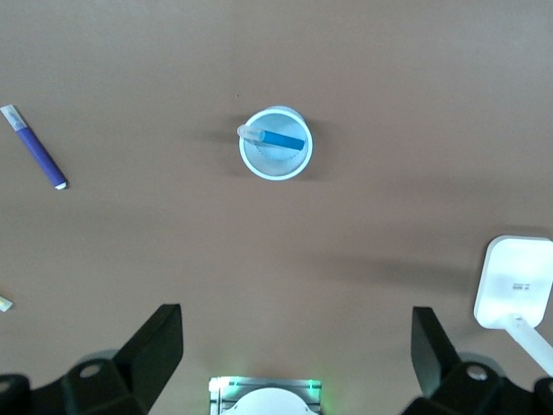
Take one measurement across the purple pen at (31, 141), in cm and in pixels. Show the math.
Actual span ≈ 13.7 cm
Edges: (5, 105), (64, 188)
Apparent span = sqrt((64 - 5)^2 + (188 - 105)^2) = 102 px
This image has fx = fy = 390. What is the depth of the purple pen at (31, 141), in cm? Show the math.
Depth = focal length * actual span / apparent span = 390 * 13.7 / 102 = 52.4 cm
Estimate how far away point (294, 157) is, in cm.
56.8
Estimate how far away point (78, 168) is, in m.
0.576
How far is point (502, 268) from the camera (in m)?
0.640
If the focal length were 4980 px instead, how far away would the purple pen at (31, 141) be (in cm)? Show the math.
Depth = focal length * actual span / apparent span = 4980 * 13.7 / 102 = 668.9 cm
